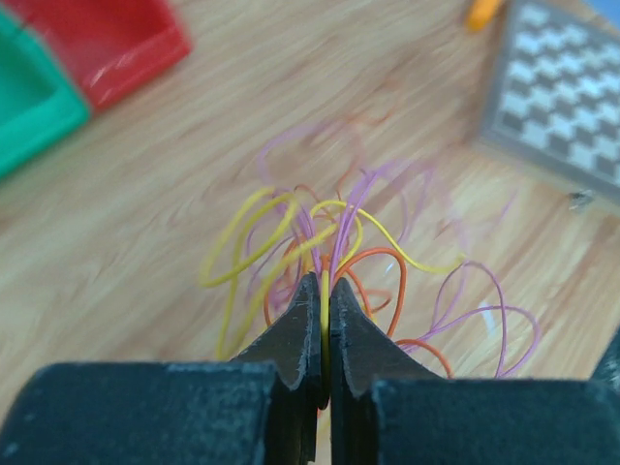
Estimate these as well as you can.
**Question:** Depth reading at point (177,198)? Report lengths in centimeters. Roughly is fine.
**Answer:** That's 39 cm.

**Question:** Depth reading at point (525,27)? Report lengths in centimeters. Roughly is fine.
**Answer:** That's 54 cm.

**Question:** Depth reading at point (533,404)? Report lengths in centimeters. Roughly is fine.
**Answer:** That's 3 cm.

